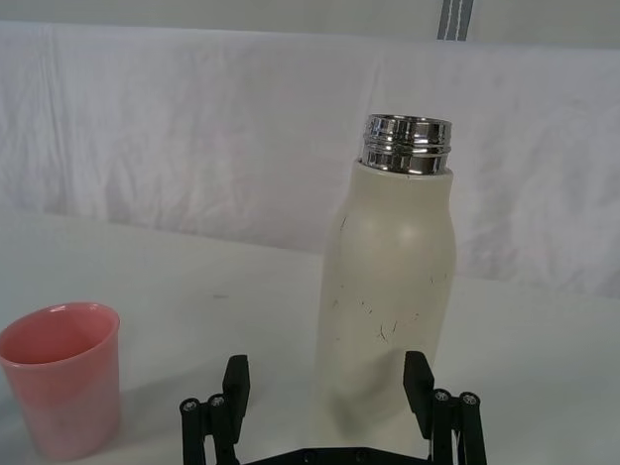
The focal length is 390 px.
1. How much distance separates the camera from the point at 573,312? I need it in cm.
approx. 46.9 cm
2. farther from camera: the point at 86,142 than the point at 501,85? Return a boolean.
true
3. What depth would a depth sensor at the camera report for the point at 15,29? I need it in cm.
approx. 65.0 cm
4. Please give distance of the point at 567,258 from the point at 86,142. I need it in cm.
approx. 80.4 cm
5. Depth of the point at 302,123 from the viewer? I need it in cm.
approx. 59.0 cm
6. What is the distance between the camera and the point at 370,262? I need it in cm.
approx. 18.0 cm
